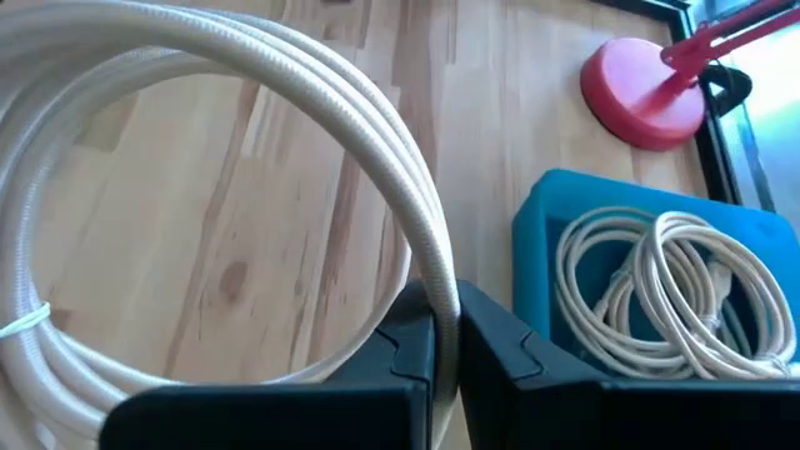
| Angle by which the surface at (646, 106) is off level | 2 deg |
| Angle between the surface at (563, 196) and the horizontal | 84 deg |
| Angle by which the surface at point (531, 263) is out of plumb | 5 deg |
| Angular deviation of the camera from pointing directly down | 24 deg |
